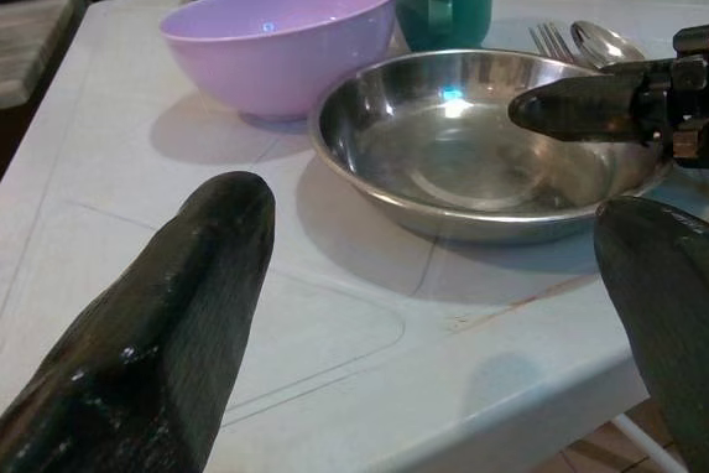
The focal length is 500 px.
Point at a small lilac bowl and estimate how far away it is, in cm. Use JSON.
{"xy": [262, 46], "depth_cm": 25.0}
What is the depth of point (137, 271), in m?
0.07
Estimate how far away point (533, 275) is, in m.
0.19
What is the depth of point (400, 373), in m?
0.16
